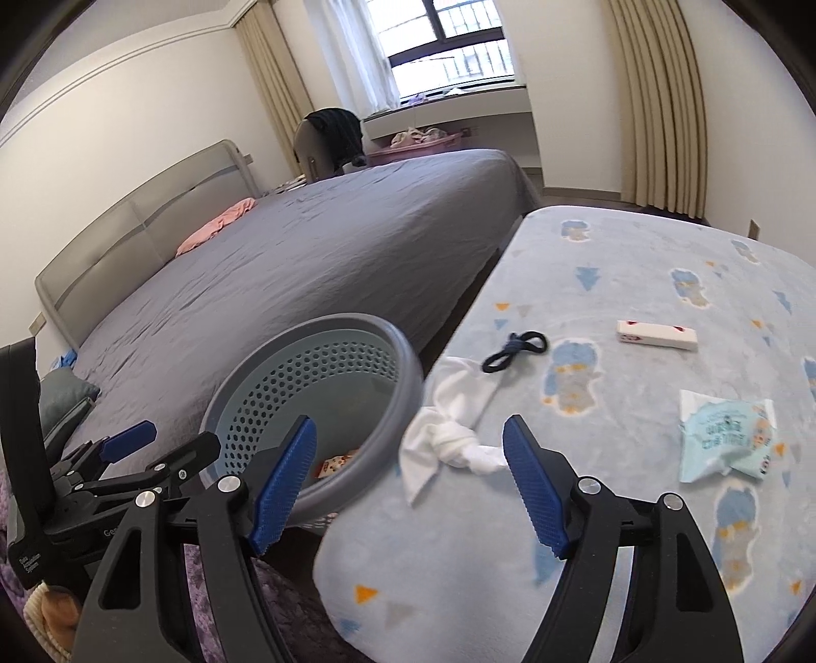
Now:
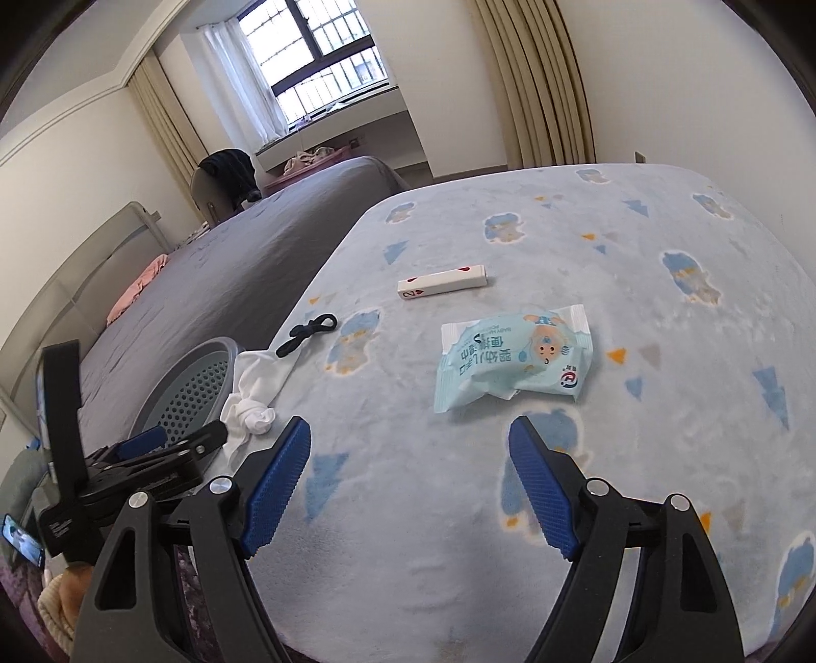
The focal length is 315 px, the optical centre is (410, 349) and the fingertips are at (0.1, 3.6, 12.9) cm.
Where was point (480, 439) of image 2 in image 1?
[700, 508]
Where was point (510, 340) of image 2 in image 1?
[745, 427]
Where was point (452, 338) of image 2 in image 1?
[690, 407]
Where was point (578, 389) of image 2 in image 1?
[766, 475]
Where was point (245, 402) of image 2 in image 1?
[453, 427]
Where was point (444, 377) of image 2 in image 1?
[688, 447]
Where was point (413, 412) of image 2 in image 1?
[649, 475]
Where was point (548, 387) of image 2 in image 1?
[751, 471]
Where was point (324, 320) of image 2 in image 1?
[531, 337]
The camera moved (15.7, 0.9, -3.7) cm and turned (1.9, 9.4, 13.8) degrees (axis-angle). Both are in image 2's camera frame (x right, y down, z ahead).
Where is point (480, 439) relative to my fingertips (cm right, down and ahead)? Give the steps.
In image 1: (700, 508)
Lens distortion: too large to triangulate
Depth by eye ≈ 19.1 cm
Right of the camera ≈ 4.5 cm
Down from the camera ≈ 5.8 cm
From the fingertips = (right, down, depth) - fingertips = (4.5, 5.8, 19.1) - (0.1, 3.6, 12.9) = (4.4, 2.2, 6.2) cm
Between the fingers? no
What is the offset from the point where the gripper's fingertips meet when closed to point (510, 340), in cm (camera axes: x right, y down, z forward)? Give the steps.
In image 1: (745, 427)
Lens distortion: too large to triangulate
Depth by eye ≈ 18.9 cm
Right of the camera ≈ 6.2 cm
Down from the camera ≈ -0.5 cm
From the fingertips = (right, down, depth) - fingertips = (6.2, -0.5, 18.9) - (0.1, 3.6, 12.9) = (6.1, -4.1, 6.0) cm
Between the fingers? no
